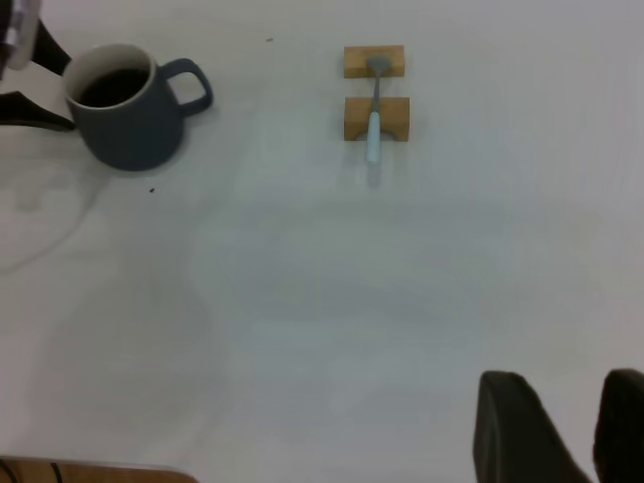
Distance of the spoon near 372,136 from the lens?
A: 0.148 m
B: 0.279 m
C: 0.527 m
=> C
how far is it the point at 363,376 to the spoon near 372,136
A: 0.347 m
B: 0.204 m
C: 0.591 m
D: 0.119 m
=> B
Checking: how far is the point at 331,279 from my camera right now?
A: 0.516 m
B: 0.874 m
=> A
